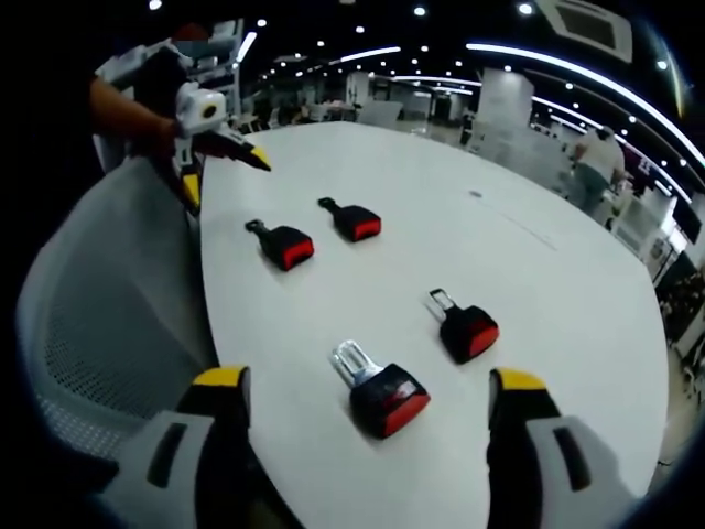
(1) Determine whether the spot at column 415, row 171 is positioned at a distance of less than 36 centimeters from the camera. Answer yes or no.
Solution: No.
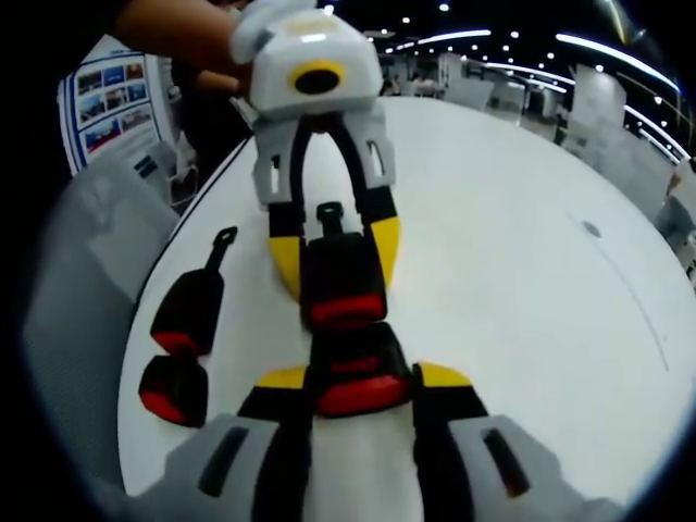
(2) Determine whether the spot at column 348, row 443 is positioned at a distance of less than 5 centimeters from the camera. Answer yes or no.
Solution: No.
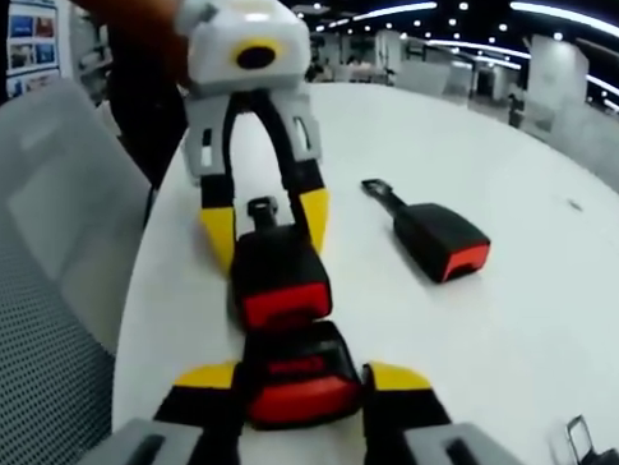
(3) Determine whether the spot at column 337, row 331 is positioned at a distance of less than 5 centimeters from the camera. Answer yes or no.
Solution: No.
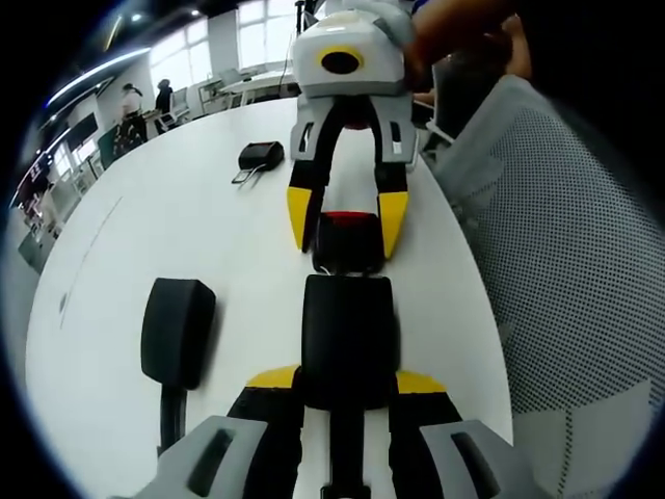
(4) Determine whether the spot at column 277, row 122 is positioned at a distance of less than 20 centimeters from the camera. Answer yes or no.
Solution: No.
